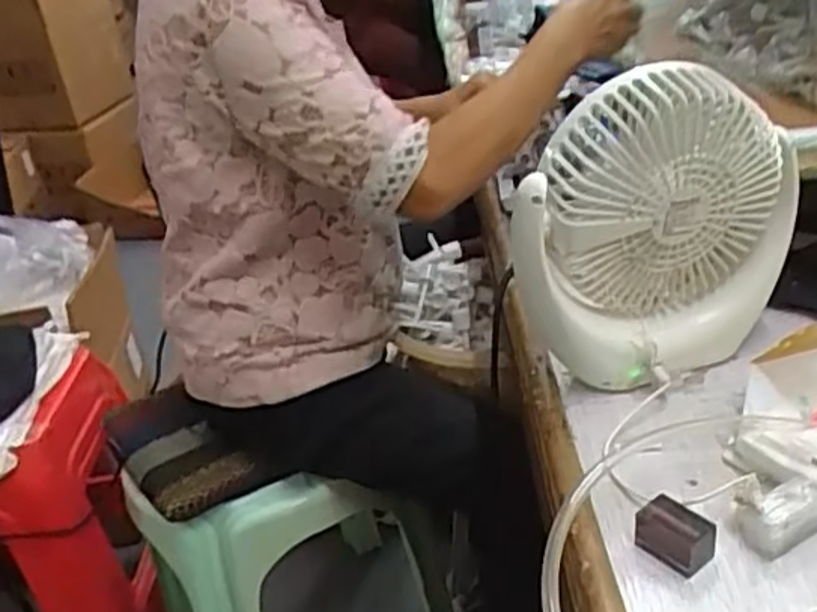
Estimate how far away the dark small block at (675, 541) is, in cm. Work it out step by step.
Edges: (638, 510), (712, 558)
True span ≈ 4.8 cm
Apparent span = √((712 - 638)² + (558 - 510)²) = 88 px
Focal length ≈ 860 px
Depth = focal length × true span / apparent span = 860 × 4.8 / 88 = 46.9 cm
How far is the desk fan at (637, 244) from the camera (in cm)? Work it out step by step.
Edges: (652, 62), (649, 382)
True span ≈ 21.7 cm
Apparent span = √((652 - 649)² + (382 - 62)²) = 320 px
Depth = focal length × true span / apparent span = 860 × 21.7 / 320 = 58.3 cm
